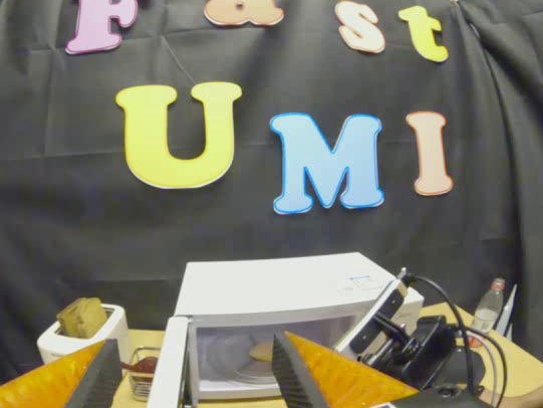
**Question:** Depth-wise, how much farther is point (404,212) than the white toaster at pixel (56,345)? Measure in centimeters. Return JSON.
**Answer:** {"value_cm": 58}

**Question:** What is the distance between the camera and the small dish at pixel (143,380)? Measure in centimeters. Return JSON.
**Answer:** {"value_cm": 49}

**Question:** delta depth point (197,243) vs the white microwave at pixel (273,295)? Measure in centimeters. Return JSON.
**Answer:** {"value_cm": 30}

**Question:** Compared with point (284,109), is point (93,161) farther from the camera? Return JSON.
**Answer:** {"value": false}

**Question:** How far back from the lens is point (231,259)? Measure in centimeters. Return JSON.
**Answer:** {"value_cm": 87}

